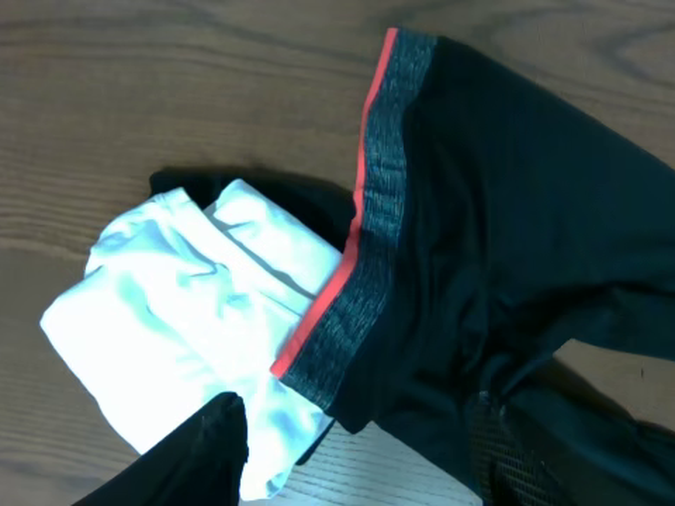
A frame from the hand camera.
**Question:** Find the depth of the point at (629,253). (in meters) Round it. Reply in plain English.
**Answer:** The z-distance from the camera to the point at (629,253) is 0.38 m.

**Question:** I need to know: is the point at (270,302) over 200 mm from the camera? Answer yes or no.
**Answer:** yes

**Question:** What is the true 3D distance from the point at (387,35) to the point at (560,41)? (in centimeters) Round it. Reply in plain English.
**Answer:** The segment joining the point at (387,35) and the point at (560,41) has a length of 16 cm.

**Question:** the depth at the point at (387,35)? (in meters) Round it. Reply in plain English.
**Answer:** The estimated depth of the point at (387,35) from the camera is 0.41 m.

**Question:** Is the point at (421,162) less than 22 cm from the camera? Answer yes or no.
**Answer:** no

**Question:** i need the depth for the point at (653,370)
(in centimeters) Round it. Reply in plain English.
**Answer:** From the lens, the point at (653,370) is about 37 cm away.

